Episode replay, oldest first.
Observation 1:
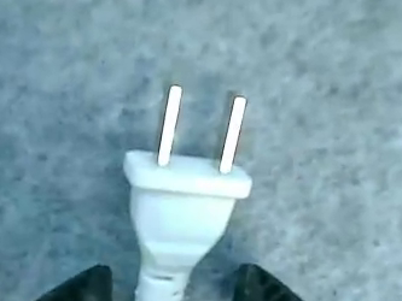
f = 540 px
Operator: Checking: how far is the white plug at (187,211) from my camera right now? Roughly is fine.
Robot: 10 centimeters
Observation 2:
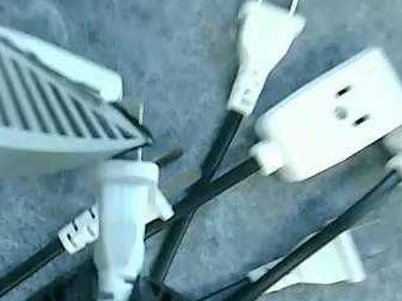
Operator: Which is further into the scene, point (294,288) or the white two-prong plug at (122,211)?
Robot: Point (294,288)
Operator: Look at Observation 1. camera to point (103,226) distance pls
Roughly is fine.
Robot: 11 centimeters
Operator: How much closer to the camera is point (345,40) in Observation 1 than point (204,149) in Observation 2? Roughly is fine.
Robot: 10 centimeters
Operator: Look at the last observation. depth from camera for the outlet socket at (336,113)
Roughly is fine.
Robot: 20 centimeters
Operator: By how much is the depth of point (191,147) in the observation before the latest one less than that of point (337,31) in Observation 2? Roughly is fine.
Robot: 12 centimeters
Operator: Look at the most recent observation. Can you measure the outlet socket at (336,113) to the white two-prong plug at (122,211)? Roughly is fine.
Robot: 10 centimeters
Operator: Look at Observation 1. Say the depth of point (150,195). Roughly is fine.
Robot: 10 centimeters
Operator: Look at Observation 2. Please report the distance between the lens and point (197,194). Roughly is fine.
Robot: 20 centimeters
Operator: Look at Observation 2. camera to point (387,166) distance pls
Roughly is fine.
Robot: 22 centimeters
